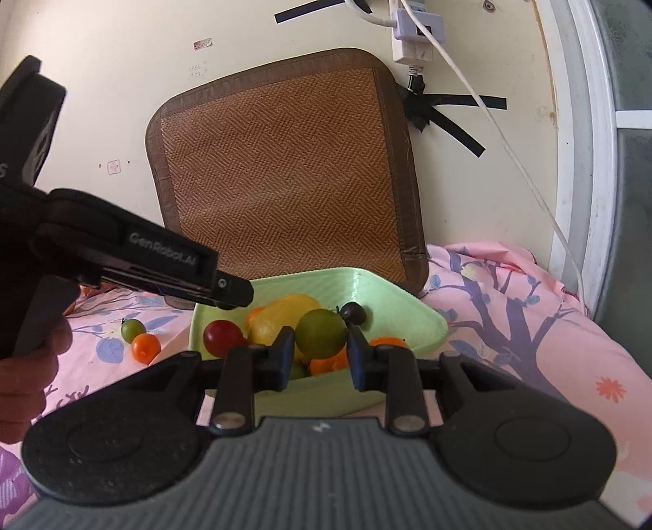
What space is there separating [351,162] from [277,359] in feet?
1.08

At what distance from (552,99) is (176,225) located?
2.116 feet

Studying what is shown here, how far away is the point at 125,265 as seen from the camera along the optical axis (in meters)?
0.10

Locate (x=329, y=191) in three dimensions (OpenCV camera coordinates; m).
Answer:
(0.016, -0.092, 0.391)

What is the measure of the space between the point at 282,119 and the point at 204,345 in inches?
11.95

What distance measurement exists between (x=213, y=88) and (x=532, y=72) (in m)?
0.50

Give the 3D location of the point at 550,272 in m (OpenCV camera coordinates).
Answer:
(0.396, 0.018, 0.406)

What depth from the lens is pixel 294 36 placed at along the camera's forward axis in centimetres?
34.8

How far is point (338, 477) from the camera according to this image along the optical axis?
0.04 meters

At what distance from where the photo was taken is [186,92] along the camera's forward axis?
380 mm

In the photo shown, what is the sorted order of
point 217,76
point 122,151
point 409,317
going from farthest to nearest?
point 122,151
point 217,76
point 409,317

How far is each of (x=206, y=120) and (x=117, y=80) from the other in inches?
9.12

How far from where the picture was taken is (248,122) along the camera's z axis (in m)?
0.38

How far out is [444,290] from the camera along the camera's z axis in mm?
344

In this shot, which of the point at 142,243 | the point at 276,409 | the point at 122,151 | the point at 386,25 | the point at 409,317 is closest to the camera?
the point at 142,243

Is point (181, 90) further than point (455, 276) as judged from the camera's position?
Yes

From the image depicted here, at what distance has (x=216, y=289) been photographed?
0.16m

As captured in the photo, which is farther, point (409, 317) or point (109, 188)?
point (109, 188)

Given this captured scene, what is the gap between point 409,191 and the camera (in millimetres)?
380

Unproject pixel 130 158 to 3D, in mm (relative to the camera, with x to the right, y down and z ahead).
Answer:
(-321, -176, 427)

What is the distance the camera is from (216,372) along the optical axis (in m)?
0.09

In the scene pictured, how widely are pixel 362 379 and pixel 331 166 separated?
13.09 inches

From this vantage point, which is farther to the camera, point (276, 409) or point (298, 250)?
point (298, 250)
